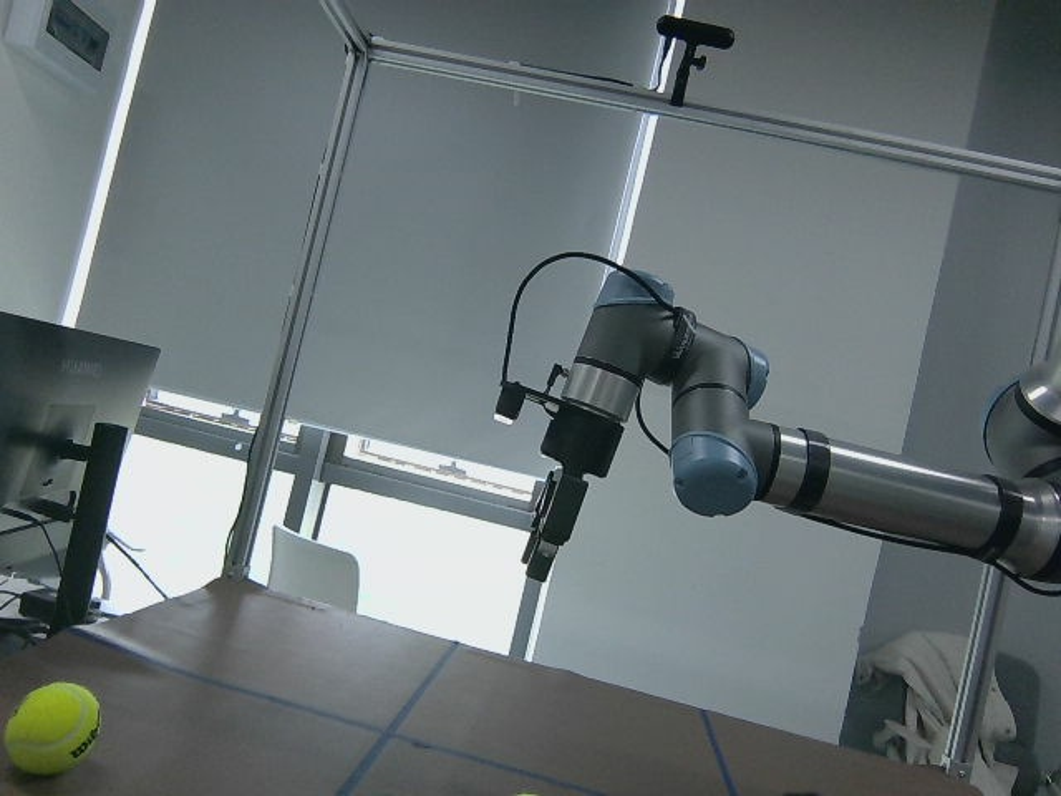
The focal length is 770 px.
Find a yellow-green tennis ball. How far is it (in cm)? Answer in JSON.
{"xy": [53, 728], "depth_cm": 60.1}
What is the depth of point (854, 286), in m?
2.36
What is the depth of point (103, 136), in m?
2.46
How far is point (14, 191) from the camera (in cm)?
215.6
